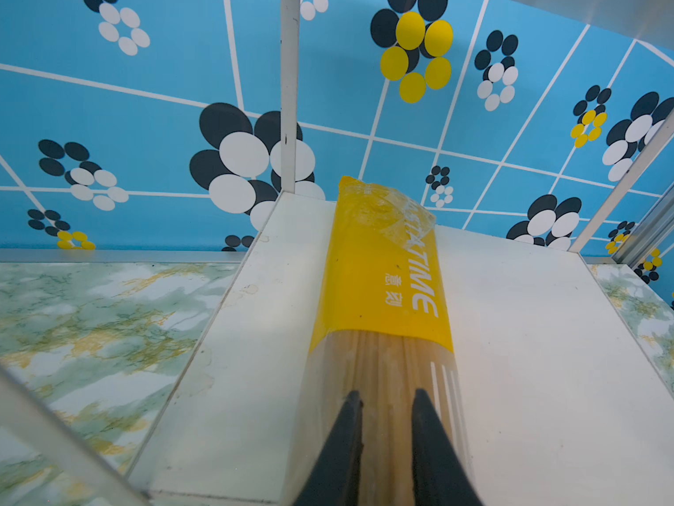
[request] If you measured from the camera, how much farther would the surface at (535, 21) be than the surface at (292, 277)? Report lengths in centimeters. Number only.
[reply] 9.0
